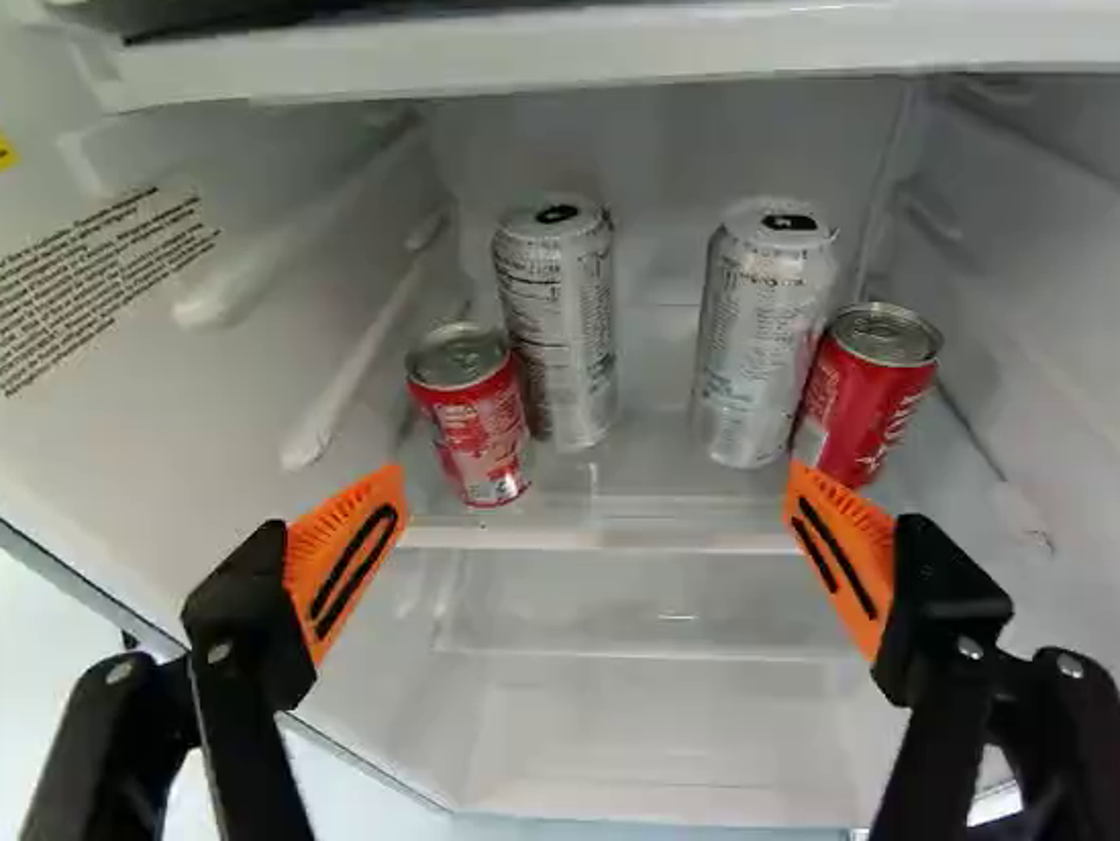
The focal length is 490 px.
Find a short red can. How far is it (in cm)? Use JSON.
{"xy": [470, 419], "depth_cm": 25.4}
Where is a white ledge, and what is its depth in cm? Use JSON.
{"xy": [637, 33], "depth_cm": 12.9}
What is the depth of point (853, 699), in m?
0.52
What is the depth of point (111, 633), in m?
0.18
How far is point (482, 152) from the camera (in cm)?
40.7
